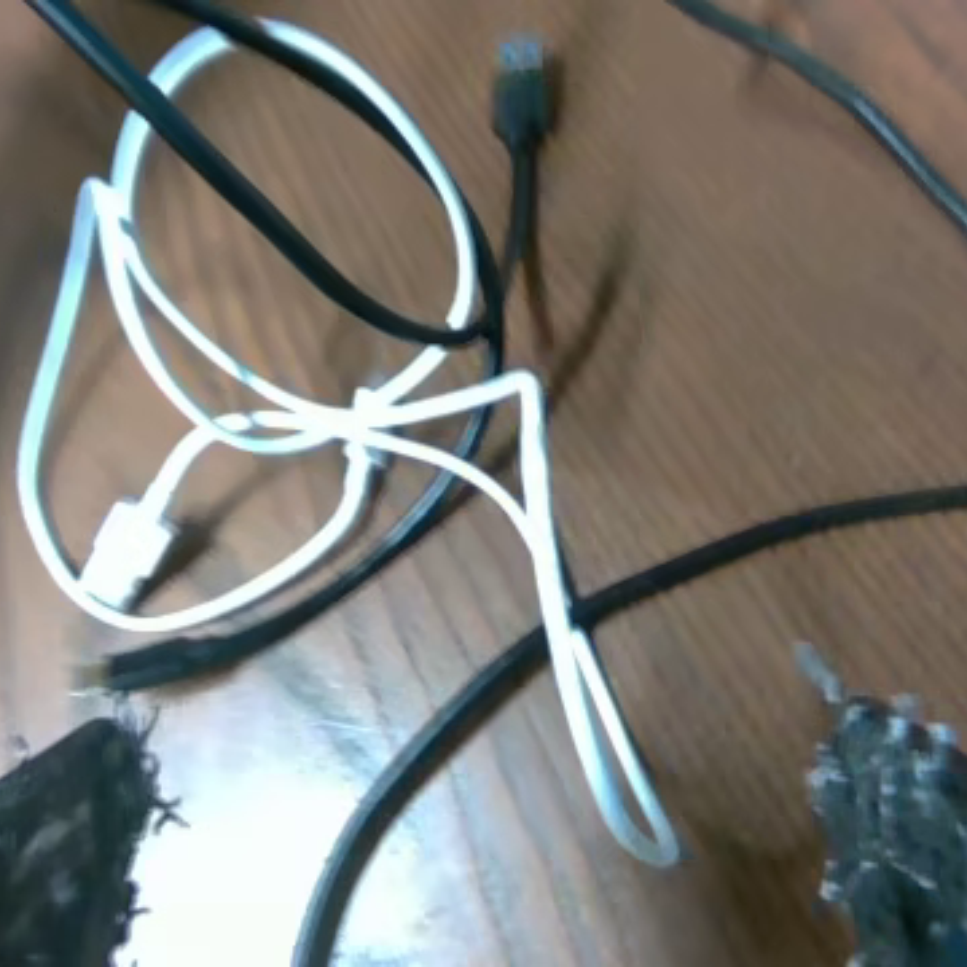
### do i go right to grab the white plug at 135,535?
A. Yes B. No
B

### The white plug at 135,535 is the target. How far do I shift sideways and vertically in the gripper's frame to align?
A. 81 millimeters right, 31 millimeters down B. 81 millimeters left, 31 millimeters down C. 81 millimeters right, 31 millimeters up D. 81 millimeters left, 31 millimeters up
B

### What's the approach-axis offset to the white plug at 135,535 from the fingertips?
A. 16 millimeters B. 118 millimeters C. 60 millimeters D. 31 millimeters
B

